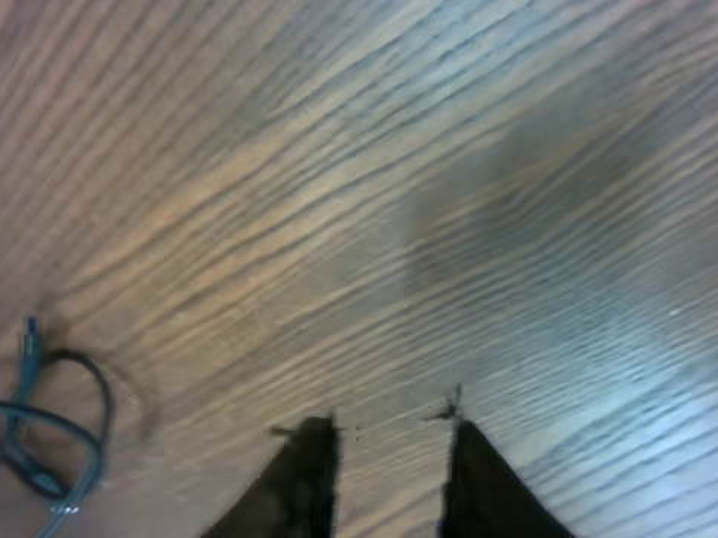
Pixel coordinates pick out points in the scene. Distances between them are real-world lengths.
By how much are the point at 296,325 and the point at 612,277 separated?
0.127m

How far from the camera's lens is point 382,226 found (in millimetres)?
187

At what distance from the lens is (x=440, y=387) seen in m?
0.200

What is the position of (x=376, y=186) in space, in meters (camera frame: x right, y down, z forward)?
(0.007, -0.031, 0.183)

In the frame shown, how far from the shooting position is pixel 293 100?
0.182 meters

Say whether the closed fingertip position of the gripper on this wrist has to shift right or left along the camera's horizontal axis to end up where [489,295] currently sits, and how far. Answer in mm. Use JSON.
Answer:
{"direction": "right", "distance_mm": 43}

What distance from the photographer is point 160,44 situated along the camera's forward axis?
0.190 meters

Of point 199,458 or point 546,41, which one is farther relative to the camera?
point 199,458

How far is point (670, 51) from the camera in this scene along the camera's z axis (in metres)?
0.144

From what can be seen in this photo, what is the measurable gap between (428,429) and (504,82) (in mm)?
142

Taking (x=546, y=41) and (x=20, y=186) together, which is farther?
(x=20, y=186)

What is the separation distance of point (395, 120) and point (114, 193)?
126 millimetres

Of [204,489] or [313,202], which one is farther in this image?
[204,489]

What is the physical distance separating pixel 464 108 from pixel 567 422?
13.0 centimetres

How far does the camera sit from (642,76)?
0.148 m

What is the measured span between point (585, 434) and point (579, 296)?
6.0 cm

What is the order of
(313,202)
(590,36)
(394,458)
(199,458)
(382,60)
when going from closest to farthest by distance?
(590,36) < (382,60) < (313,202) < (394,458) < (199,458)

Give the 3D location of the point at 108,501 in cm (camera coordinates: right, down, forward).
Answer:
(-13.6, 12.7, 27.5)

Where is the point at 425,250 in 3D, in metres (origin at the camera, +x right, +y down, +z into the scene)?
(0.026, -0.007, 0.185)

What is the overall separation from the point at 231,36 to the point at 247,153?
0.138ft

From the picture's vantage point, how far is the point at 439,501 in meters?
0.217

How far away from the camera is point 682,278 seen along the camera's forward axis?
0.162 m

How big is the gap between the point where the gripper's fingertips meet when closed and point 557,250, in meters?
0.108

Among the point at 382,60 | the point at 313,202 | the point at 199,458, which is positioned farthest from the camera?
the point at 199,458

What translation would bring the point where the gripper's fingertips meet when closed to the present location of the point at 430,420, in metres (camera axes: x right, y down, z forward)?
(0.023, 0.031, 0.112)

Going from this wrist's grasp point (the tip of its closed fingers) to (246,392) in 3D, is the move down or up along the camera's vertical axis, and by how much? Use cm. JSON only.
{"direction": "down", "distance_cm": 2.2}

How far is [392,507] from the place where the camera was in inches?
8.87
